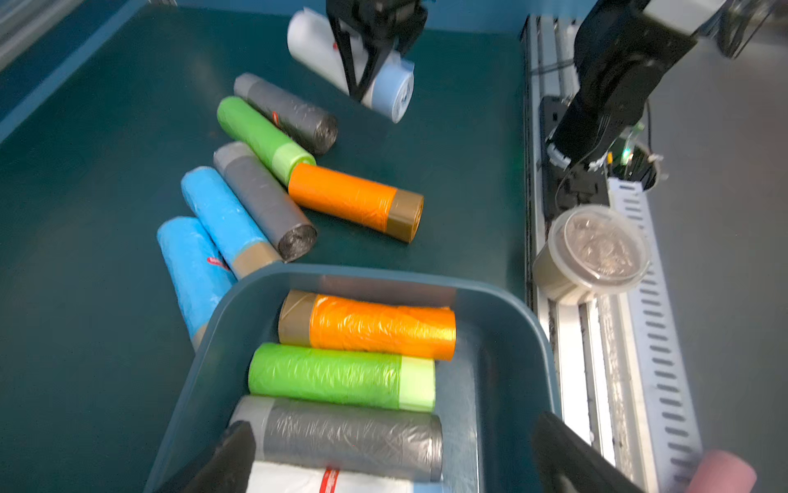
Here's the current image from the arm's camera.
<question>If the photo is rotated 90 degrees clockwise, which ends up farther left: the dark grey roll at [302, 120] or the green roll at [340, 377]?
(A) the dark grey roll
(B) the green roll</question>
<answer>(B) the green roll</answer>
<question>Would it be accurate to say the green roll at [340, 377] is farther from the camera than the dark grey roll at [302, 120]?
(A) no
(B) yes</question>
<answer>(A) no</answer>
